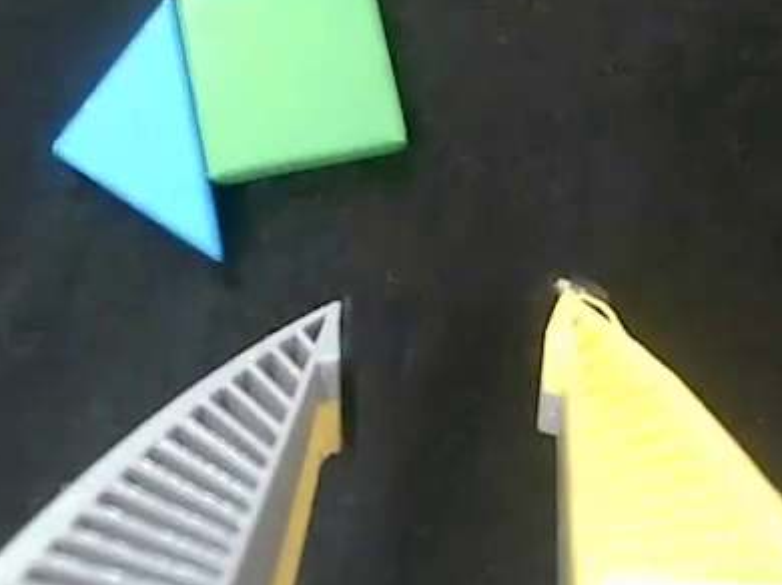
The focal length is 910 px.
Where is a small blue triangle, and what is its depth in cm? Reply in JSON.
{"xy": [147, 149], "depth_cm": 15.7}
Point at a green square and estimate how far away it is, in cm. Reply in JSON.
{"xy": [287, 69], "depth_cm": 16.1}
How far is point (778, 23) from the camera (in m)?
0.181
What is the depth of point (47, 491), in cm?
15.4
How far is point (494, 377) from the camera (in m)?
0.165
